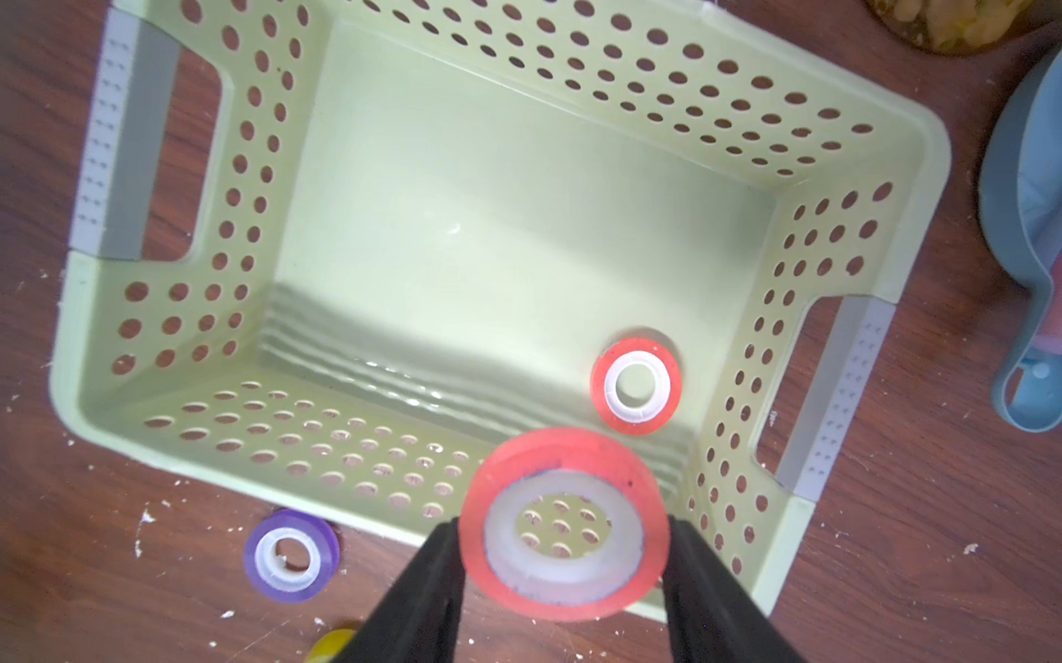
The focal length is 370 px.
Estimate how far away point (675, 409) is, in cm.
23.7
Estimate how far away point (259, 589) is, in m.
0.229
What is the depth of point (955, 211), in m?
0.237
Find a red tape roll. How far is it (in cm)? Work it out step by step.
Position in the image: (547, 452)
Edges: (459, 524), (668, 524)
Apparent size = 668 - 459 = 209 px
Physical size ≈ 4.7 cm
Depth = focal length · physical size / apparent size = 370 · 4.7 / 209 = 8.3 cm
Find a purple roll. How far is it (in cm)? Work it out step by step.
Position in the image: (289, 585)
Edges: (246, 544), (336, 570)
Apparent size = √((336 - 246)² + (570 - 544)²) = 94 px
Physical size ≈ 5.6 cm
Depth = focal length · physical size / apparent size = 370 · 5.6 / 94 = 22.0 cm
